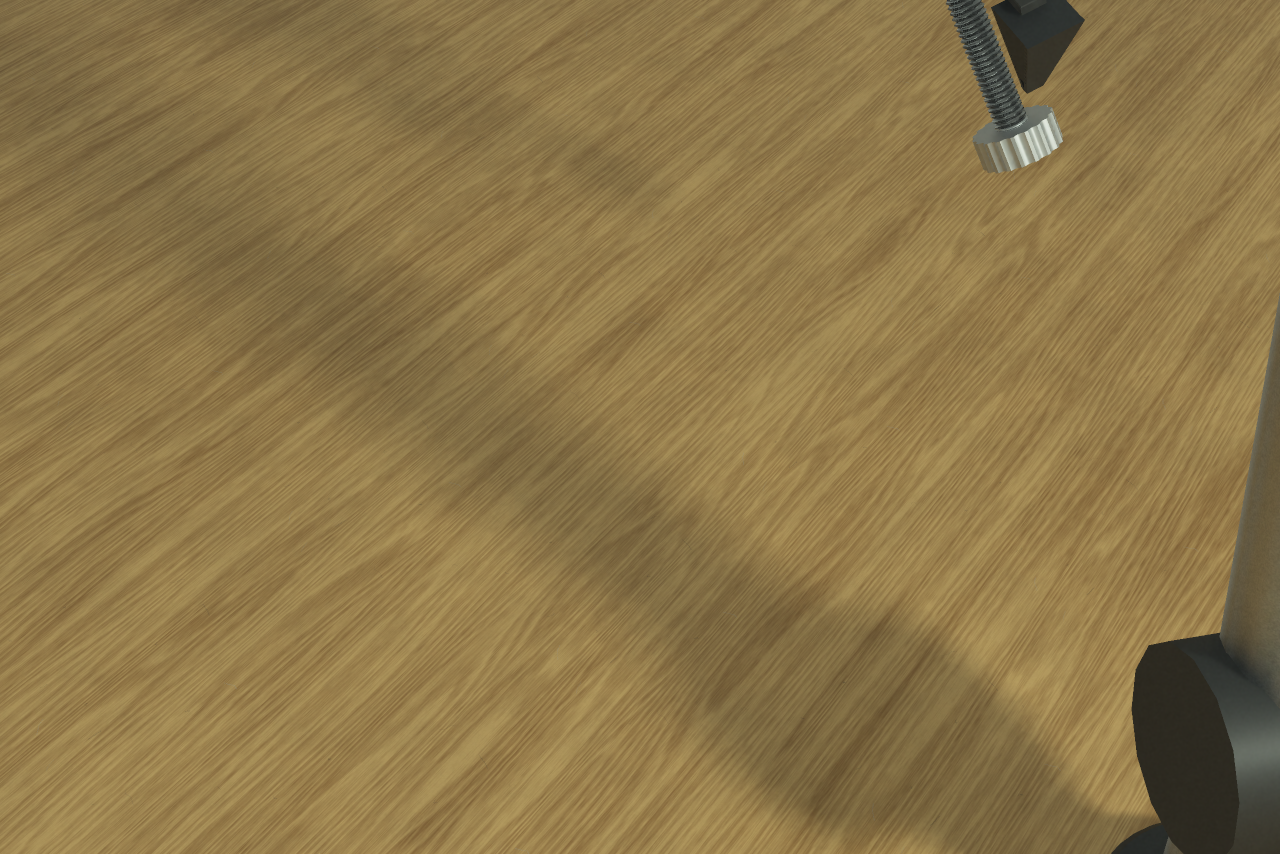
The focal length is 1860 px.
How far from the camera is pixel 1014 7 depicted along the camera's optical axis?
0.934m

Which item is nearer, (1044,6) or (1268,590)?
(1268,590)

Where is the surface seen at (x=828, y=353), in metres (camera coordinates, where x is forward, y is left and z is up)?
(1.261, -0.128, 0.050)

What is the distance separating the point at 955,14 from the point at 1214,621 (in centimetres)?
37.7

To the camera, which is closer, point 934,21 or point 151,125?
point 151,125

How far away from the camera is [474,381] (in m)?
1.237

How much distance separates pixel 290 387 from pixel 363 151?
29.6cm

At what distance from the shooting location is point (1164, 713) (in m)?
0.791

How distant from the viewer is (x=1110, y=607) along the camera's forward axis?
107.8 cm

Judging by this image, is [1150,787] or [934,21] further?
[934,21]

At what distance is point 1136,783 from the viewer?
38.56 inches

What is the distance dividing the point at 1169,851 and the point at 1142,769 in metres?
0.054

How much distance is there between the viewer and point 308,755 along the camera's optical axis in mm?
991

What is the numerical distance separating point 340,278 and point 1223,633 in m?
0.745

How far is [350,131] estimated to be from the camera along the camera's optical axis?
58.26 inches

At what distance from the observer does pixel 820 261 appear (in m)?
1.345

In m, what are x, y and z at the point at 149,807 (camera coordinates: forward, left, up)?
(0.964, 0.255, -0.198)

